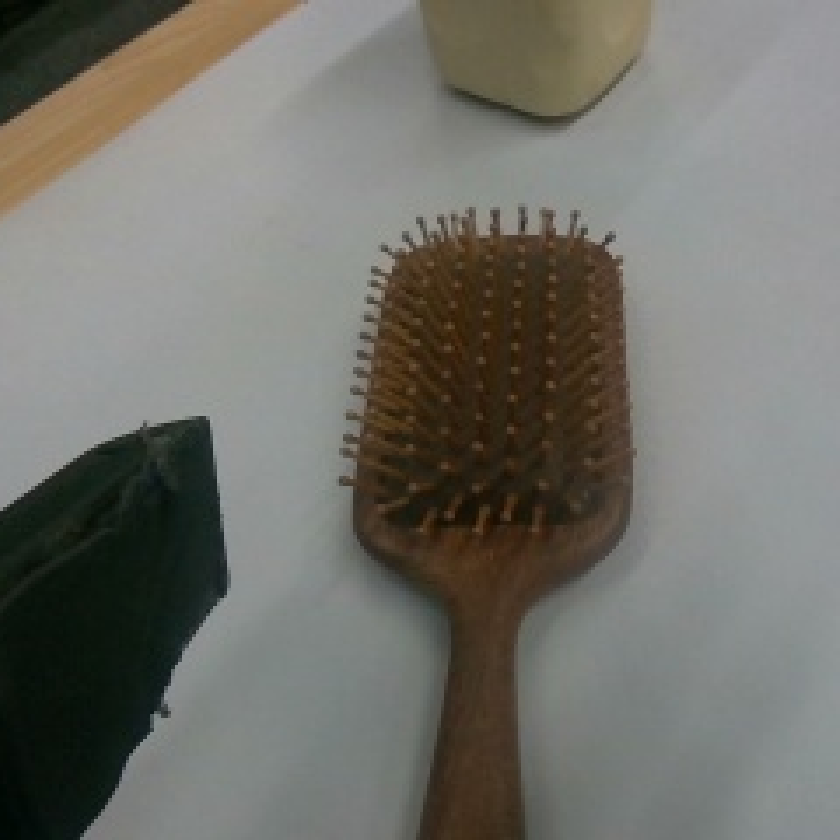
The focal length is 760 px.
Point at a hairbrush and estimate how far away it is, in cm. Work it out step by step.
Pixel: (491, 446)
Endpoints: (355, 523), (624, 523)
Size in the image = 624 - 355 = 269 px
Actual size ≈ 7.7 cm
Depth = focal length · actual size / size in the image = 760 · 7.7 / 269 = 21.8 cm
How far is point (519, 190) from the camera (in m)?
0.312
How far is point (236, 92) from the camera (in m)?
0.367
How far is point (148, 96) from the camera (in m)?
0.395
